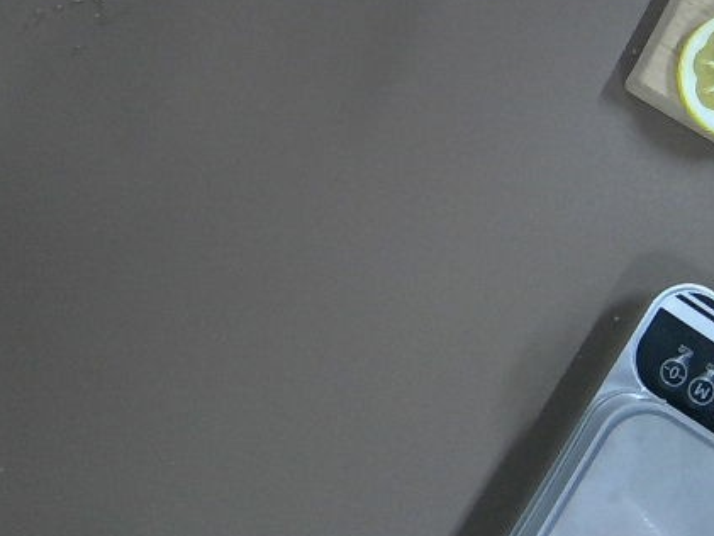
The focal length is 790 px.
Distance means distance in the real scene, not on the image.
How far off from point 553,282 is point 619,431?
0.230 feet

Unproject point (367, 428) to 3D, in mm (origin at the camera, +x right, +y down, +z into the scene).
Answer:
(4, 70, 347)

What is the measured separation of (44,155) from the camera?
33.7 centimetres

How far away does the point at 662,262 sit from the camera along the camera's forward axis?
355 mm

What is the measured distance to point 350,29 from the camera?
345 mm

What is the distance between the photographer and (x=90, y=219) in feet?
1.110

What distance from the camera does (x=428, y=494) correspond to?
1.147ft

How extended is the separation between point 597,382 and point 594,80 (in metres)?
0.134

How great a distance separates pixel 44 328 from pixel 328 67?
165 millimetres

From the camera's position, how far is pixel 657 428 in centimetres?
31.9

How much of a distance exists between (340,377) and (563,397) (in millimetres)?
100

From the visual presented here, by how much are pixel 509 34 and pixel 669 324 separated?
5.68 inches

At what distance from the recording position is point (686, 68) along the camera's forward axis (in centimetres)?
33.2

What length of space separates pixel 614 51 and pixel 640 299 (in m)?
0.113

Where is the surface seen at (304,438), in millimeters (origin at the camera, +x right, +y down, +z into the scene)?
(-23, 73, 346)

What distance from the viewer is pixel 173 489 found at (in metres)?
0.342

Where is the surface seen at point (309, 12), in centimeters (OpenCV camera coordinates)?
(-2.1, -11.3, 34.3)

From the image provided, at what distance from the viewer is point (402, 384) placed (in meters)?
0.348
